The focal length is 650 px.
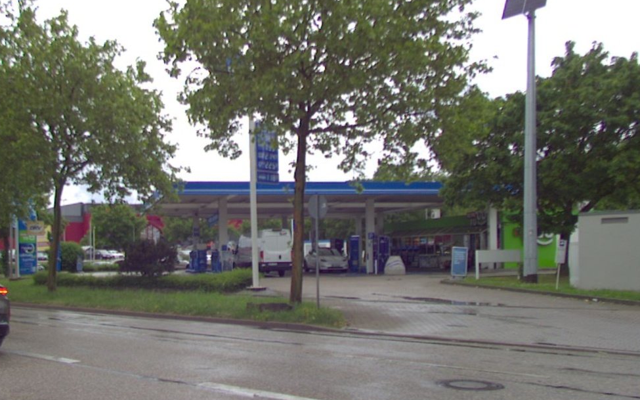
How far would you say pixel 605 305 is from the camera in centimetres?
1941

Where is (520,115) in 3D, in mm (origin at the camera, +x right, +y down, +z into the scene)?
(8460, -3456, 30537)

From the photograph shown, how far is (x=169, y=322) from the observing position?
18.3 m

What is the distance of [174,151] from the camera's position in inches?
1138

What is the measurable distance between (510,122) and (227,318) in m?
17.8

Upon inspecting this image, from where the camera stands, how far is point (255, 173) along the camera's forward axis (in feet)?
84.8

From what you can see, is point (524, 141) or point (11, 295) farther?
point (524, 141)

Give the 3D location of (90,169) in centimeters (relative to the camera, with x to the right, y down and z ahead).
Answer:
(-874, -116, 2415)

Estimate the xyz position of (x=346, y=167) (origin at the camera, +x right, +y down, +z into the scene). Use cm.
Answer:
(74, -97, 2092)

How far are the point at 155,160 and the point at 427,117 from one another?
1316cm

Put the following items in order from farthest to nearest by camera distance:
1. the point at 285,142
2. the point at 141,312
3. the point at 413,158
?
1. the point at 285,142
2. the point at 141,312
3. the point at 413,158

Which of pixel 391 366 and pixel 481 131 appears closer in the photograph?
pixel 391 366

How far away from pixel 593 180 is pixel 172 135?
1758 cm

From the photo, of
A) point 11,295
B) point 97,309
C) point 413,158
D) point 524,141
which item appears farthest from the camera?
point 524,141

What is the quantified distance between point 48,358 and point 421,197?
3085 cm

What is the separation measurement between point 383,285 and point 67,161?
15983 mm

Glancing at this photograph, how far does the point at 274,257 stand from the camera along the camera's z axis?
36288mm

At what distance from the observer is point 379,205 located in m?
45.6

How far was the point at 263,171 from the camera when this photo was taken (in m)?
26.2

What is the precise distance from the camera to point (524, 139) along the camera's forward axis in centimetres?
2950

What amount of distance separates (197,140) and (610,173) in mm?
17461

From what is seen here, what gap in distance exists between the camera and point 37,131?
23035mm

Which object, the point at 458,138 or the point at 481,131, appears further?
the point at 481,131
